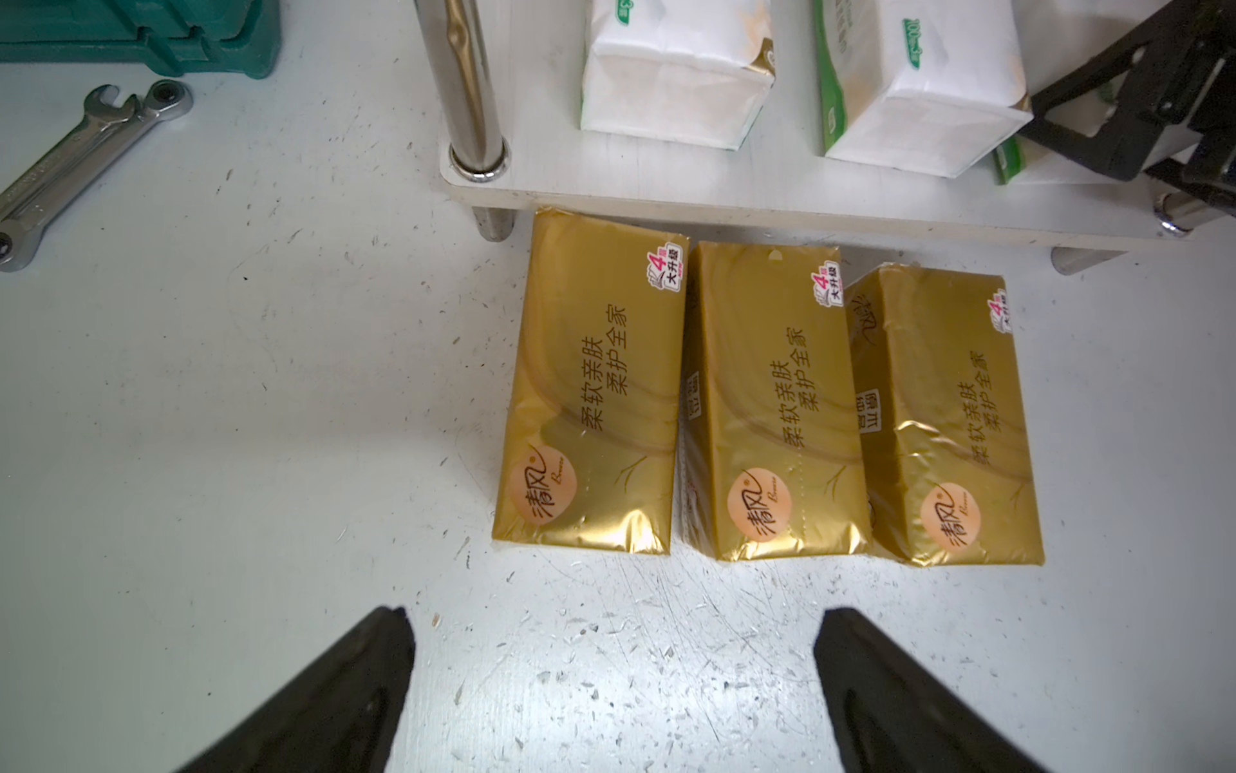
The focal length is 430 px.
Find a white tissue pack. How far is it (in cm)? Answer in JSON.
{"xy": [680, 73], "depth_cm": 20.0}
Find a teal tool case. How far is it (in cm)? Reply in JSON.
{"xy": [187, 36], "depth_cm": 24.8}
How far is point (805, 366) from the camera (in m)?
0.220
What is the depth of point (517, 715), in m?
0.237
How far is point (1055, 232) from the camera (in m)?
0.275
